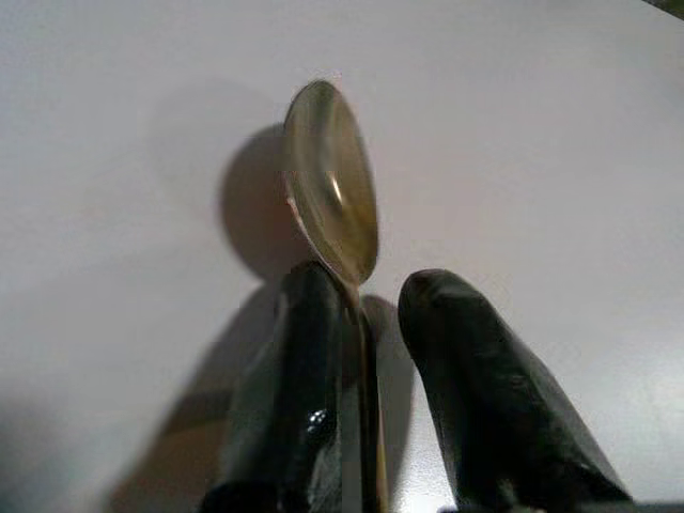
1. Give the pixel coordinates of the gold spoon.
x=330, y=182
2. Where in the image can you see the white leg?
I don't see the white leg anywhere in the frame.
